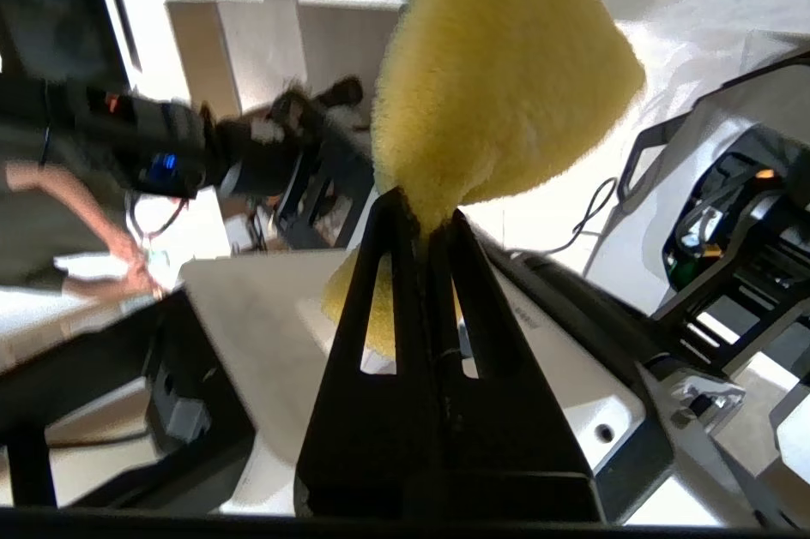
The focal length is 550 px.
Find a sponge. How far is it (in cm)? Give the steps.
Location: (512, 74)
Endpoints: (408, 9), (564, 170)
Size in pixels = √((564 - 408)² + (170 - 9)²) = 224 px
Real size ≈ 5.0 cm
Distance = focal length · real size / size in pixels = 550 · 5.0 / 224 = 12.3 cm
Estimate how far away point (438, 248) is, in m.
0.11
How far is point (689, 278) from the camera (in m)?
0.94
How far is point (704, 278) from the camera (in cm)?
81.9
